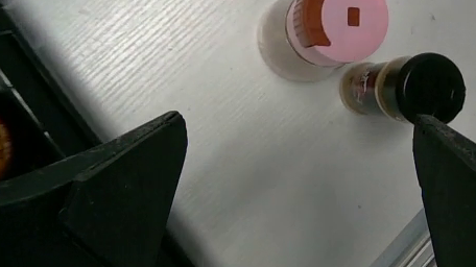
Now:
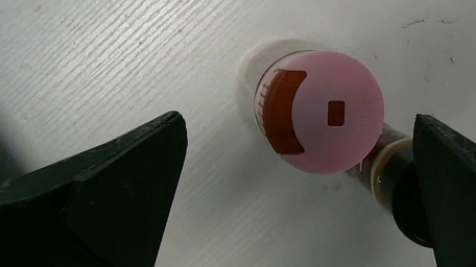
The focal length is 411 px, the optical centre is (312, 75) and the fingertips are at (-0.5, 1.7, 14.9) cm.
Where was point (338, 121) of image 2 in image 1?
[355, 23]
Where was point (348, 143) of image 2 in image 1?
[362, 40]
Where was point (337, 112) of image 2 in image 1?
[354, 16]
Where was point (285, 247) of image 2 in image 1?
[299, 172]
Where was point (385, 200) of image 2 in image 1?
[389, 103]
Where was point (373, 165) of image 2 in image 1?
[375, 80]
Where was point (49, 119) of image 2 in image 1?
[102, 57]
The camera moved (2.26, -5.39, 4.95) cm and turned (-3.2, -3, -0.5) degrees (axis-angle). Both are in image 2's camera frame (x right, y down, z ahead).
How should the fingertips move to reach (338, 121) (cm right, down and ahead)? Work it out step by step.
Same point in image 1: (355, 23)
Lens distortion: small
Corrected for the turn = (355, 23) rotated by (3.2, 3, 0.5) degrees = (378, 0)
Parallax in y = 0 - 121 = -121 px
Pixels from centre = 0 - 75 = -75 px
Depth = (focal length · move down - pixels from centre · move ahead) / parallax = (411 · (-5.39) - (-75) · 4.95) / (-121) = (-2215.29 - (-371.25)) / (-121) = -1844.04 / (-121) = 15.2 cm
Right of the camera = (x - centre x) · depth / focal length = (338 - 312) · 15.2 / 411 = 1.0 cm
Down from the camera = (y - centre y) · depth / focal length = (121 - 75) · 15.2 / 411 = 1.7 cm
Offset = (right, down, depth) - fingertips = (1.0, 1.7, 15.2) - (-0.5, 1.7, 14.9) = (1.5, 0.0, 0.3) cm
Would closing now pinch that exact spot? yes
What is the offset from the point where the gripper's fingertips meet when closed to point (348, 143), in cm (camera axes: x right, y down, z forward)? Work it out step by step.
Same point in image 1: (362, 40)
Lens distortion: small
Corrected for the turn = (362, 40) rotated by (3.2, 3, 0.5) degrees = (385, 17)
Parallax in y = 17 - 143 = -126 px
Pixels from centre = 17 - 75 = -58 px
Depth = (focal length · move down - pixels from centre · move ahead) / parallax = (411 · (-5.39) - (-58) · 4.95) / (-126) = (-2215.29 - (-287.1)) / (-126) = -1928.19 / (-126) = 15.3 cm
Right of the camera = (x - centre x) · depth / focal length = (348 - 312) · 15.3 / 411 = 1.3 cm
Down from the camera = (y - centre y) · depth / focal length = (143 - 75) · 15.3 / 411 = 2.5 cm
Offset = (right, down, depth) - fingertips = (1.3, 2.5, 15.3) - (-0.5, 1.7, 14.9) = (1.8, 0.8, 0.4) cm
Would closing now pinch that exact spot? yes
